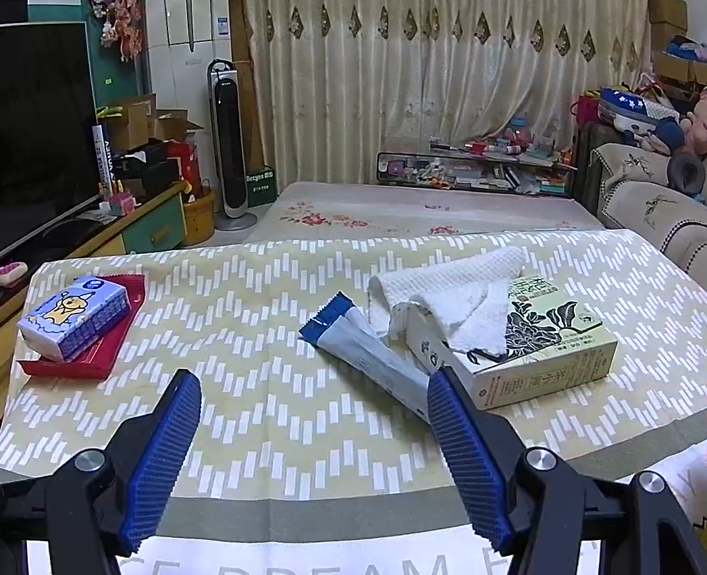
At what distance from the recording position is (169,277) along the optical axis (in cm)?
30.9

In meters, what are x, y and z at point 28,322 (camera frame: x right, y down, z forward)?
(-0.220, 0.026, 0.219)

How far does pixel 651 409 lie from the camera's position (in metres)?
0.204

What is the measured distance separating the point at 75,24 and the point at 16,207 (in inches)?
32.37

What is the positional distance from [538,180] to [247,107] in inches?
72.60

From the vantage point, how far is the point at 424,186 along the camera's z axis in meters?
2.360

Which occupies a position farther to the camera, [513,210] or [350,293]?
[513,210]

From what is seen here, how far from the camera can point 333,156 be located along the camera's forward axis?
8.755 ft

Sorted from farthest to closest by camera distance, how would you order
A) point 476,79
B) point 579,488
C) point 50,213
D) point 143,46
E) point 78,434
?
point 476,79 > point 143,46 > point 50,213 > point 78,434 > point 579,488

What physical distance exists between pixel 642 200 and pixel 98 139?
7.843ft

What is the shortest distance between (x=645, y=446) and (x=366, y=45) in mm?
2674

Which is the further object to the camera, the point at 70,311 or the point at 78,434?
the point at 70,311

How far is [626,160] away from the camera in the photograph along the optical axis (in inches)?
66.95

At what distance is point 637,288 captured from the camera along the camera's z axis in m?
0.320

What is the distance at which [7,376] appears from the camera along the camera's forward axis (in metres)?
0.866

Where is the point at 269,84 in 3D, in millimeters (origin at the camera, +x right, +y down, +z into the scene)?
(-522, -1327, 2443)

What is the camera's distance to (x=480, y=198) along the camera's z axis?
2.179 metres

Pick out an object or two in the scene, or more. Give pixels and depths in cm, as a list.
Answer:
- blue-and-grey wrapper (367, 351): 23.2 cm
- printed carton (536, 351): 21.6 cm
- patterned tablecloth (246, 405): 21.7 cm
- white towel (455, 289): 25.5 cm
- blue tissue pack (73, 313): 23.3 cm
- red tray (90, 364): 21.9 cm
